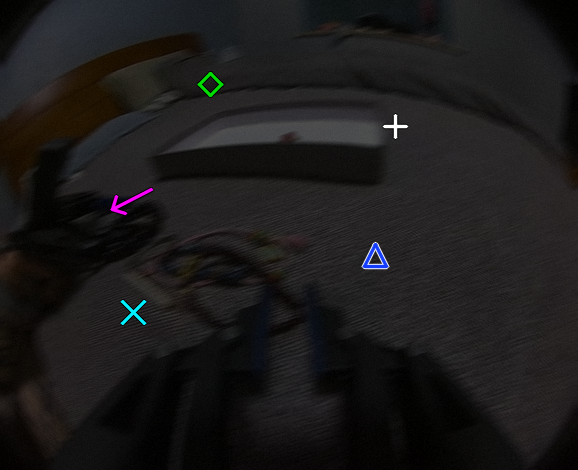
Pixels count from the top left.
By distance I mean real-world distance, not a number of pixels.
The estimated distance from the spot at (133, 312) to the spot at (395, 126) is 39.8 cm.
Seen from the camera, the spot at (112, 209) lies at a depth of 22.3 cm.
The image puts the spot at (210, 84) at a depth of 82.2 cm.
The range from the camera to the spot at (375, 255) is 12.7 cm.
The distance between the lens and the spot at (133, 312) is 11.7 cm.
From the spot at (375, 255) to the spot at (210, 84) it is 108.6 cm.
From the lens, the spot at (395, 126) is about 29.2 cm away.
